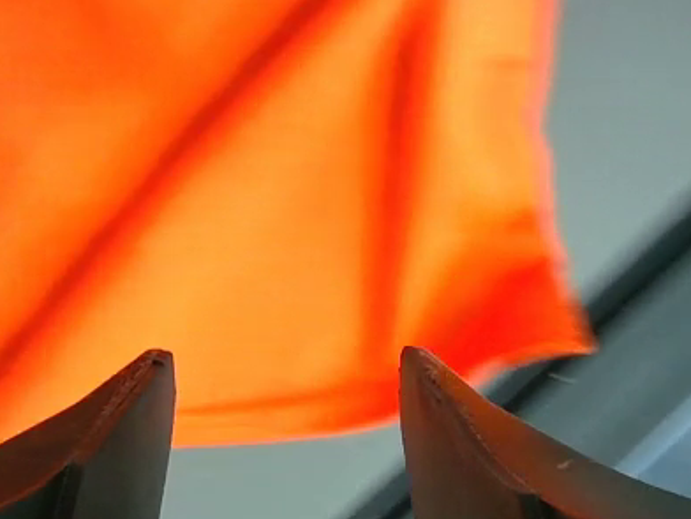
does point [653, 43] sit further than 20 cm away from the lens Yes
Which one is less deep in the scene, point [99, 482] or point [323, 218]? point [99, 482]
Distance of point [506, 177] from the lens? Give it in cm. 28.8
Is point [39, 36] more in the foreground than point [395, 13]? Yes
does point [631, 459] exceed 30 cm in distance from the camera Yes
